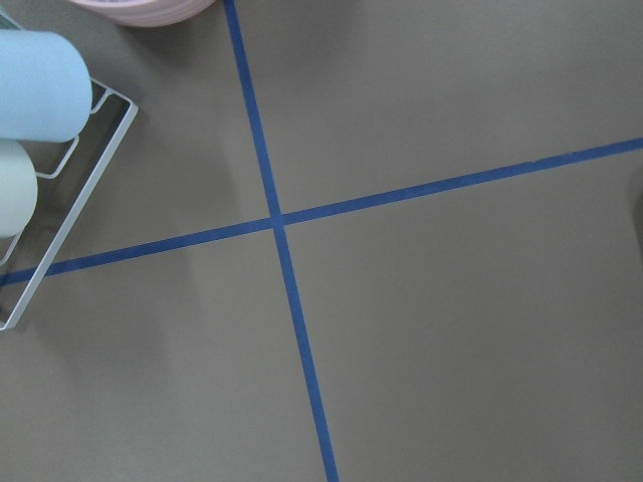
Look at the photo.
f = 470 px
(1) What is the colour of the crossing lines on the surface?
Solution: Blue
(2) Which is nearer in depth, pixel (422, 236) or pixel (88, 81)?
Solution: pixel (88, 81)
(3) What's the as-the-crow-flies distance from pixel (516, 330) to the cup rack @ (40, 151)? Give it in inches.
Solution: ~17.2 in
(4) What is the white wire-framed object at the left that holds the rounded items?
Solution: A rack
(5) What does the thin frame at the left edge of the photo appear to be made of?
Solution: Coated metal wire
